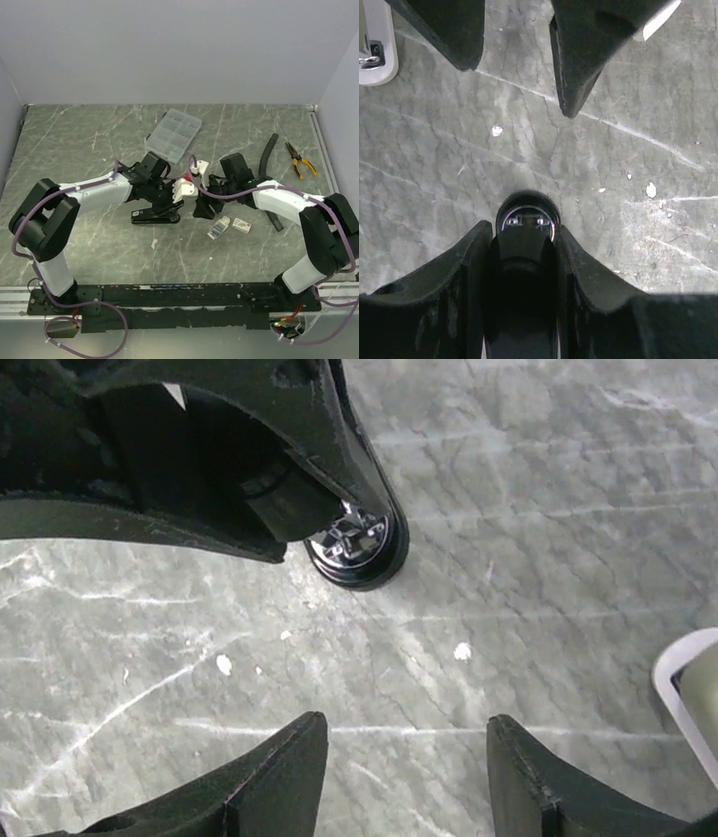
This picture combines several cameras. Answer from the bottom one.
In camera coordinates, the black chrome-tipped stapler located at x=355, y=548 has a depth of 0.187 metres.
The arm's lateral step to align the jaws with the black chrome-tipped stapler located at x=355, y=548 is 0.019 metres to the left.
